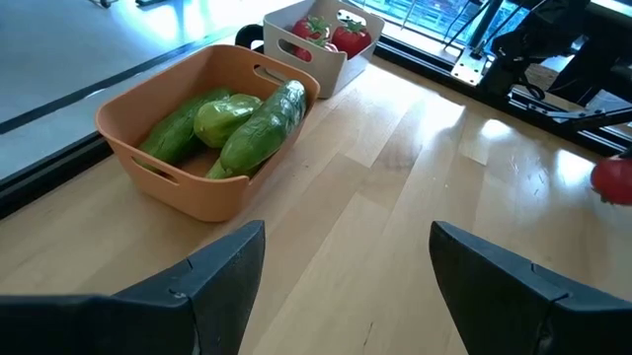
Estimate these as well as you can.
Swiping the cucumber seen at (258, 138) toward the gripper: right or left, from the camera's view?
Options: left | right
right

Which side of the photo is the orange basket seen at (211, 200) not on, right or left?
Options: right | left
right

